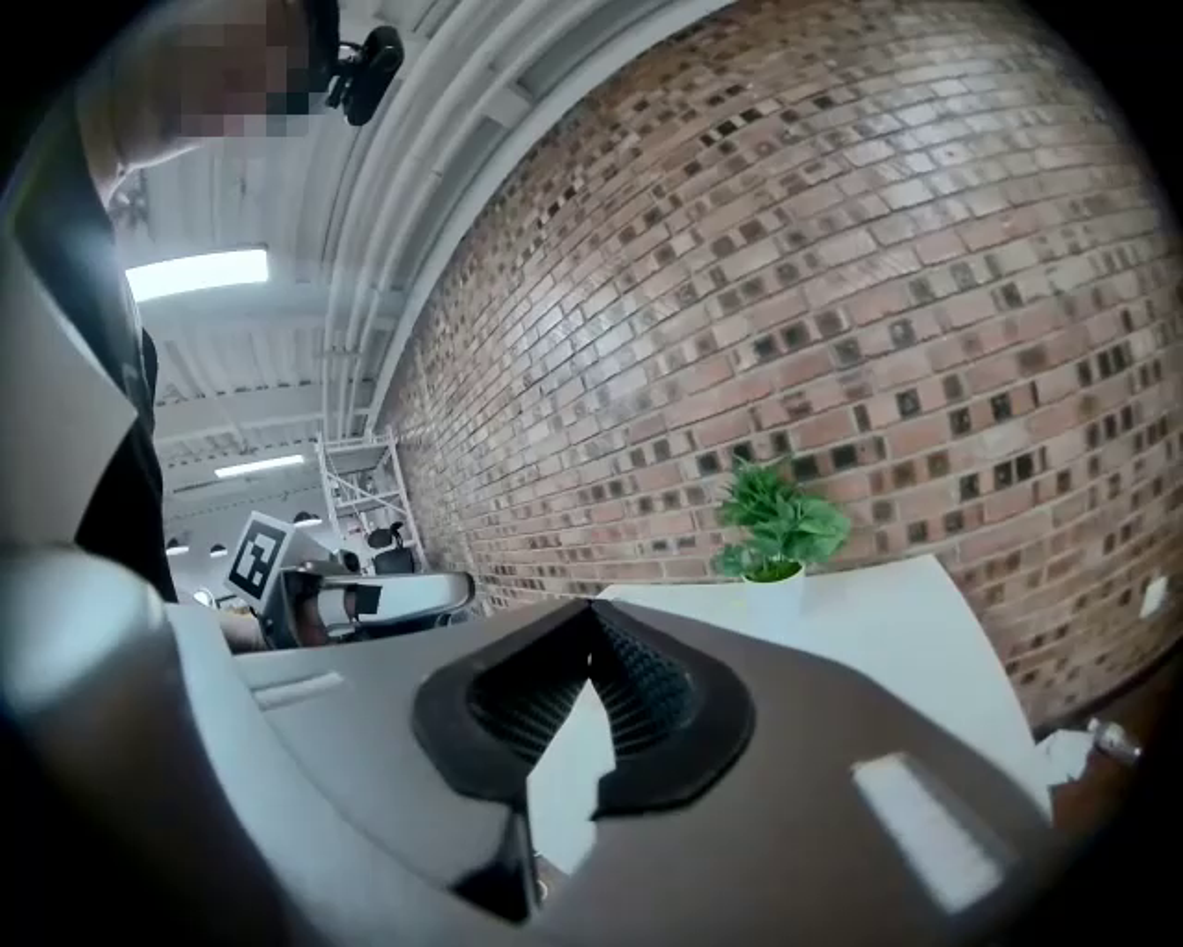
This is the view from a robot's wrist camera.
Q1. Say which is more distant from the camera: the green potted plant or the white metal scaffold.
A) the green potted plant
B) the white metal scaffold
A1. B

